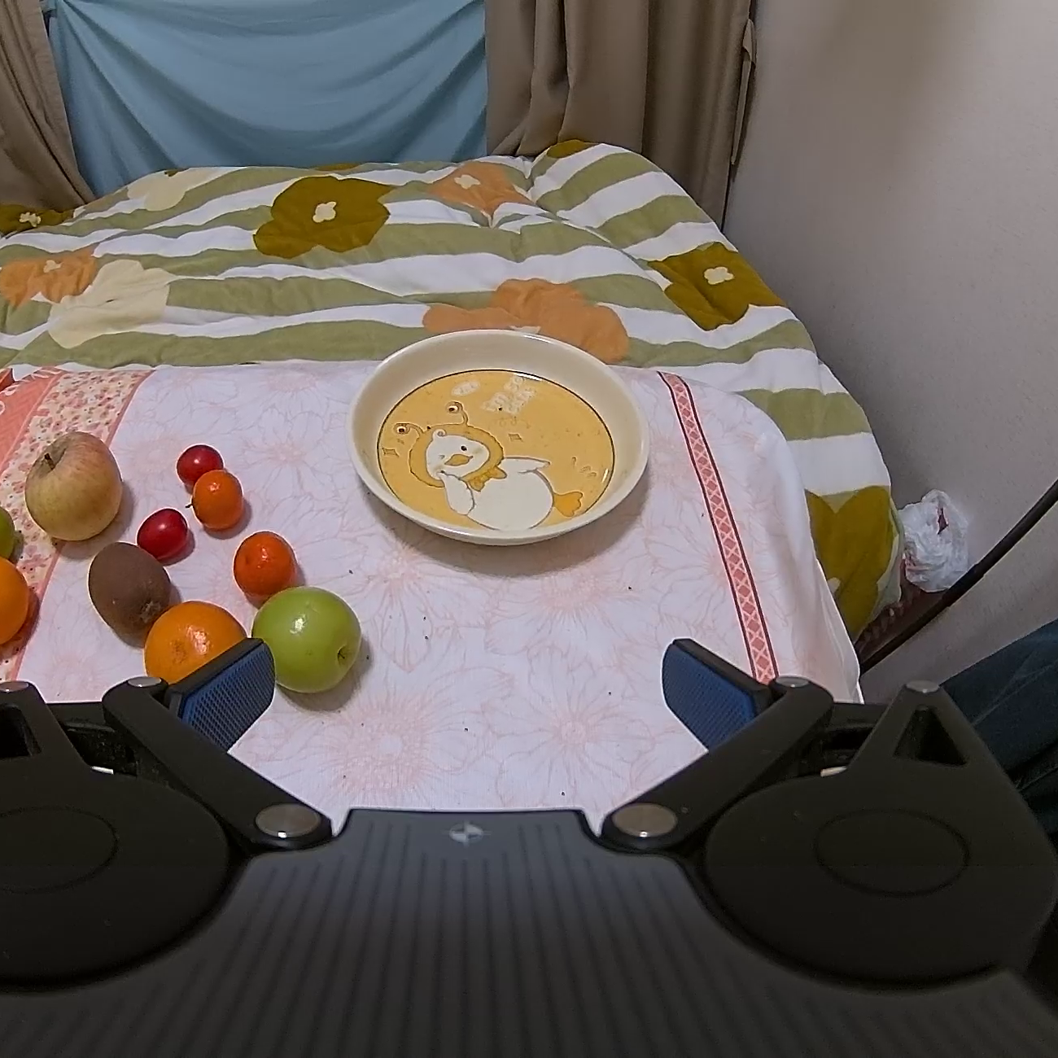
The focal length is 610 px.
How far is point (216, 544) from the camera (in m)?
0.365
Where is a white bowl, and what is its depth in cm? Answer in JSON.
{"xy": [552, 465], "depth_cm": 40.4}
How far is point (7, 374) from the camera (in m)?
0.471
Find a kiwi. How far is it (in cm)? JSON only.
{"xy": [127, 582], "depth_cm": 30.5}
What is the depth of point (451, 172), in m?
1.177
